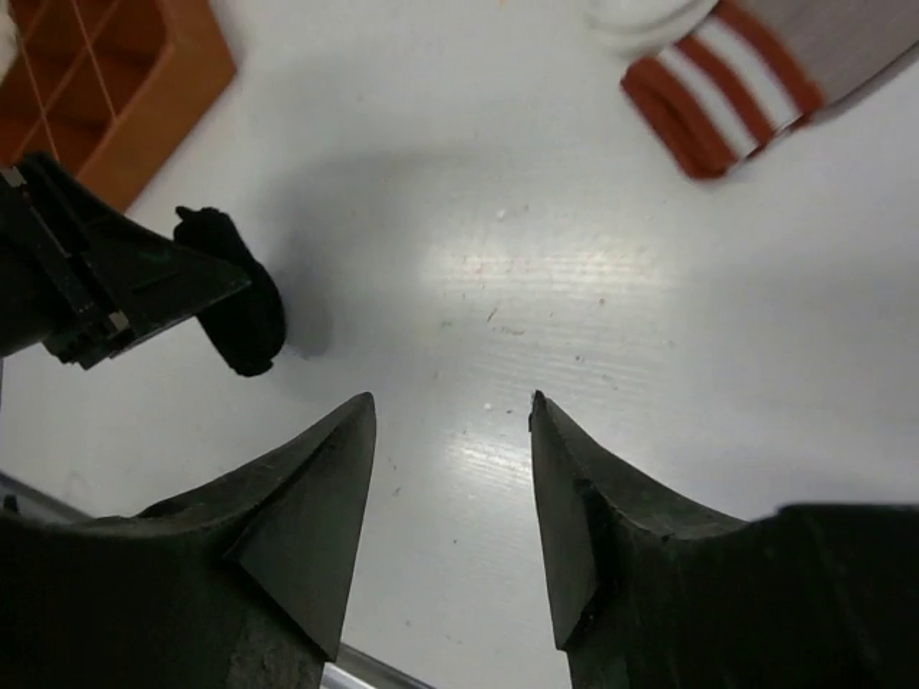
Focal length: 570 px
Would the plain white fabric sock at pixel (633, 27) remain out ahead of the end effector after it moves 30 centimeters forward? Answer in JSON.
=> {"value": false}
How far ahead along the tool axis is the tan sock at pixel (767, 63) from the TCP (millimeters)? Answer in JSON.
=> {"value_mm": 155}
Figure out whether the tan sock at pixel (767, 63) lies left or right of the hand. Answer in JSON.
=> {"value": "right"}
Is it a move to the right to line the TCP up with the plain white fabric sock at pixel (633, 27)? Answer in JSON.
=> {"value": true}
